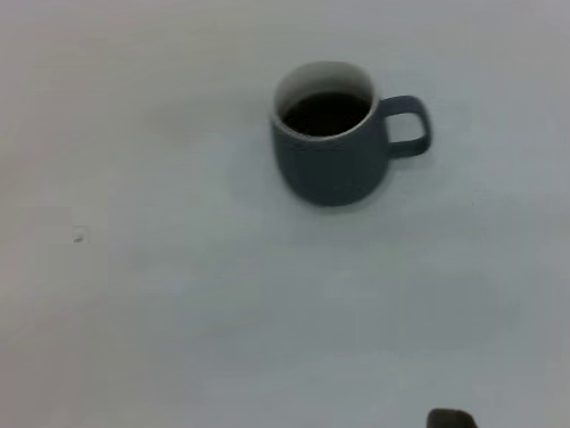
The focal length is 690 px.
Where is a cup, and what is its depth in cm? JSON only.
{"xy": [335, 150], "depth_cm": 50.1}
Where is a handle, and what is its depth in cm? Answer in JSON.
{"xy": [396, 105], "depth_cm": 58.7}
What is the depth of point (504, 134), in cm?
59.0
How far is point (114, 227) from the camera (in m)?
0.574
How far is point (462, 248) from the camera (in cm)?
53.8
